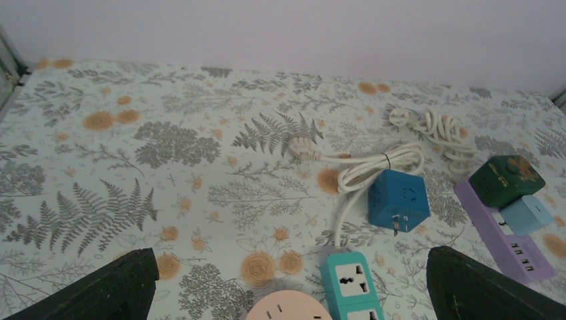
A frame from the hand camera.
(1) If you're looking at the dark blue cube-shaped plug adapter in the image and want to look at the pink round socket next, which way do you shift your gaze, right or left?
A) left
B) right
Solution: A)
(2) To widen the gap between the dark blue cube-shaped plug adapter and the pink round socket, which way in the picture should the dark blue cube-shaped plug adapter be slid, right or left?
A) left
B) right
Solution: B)
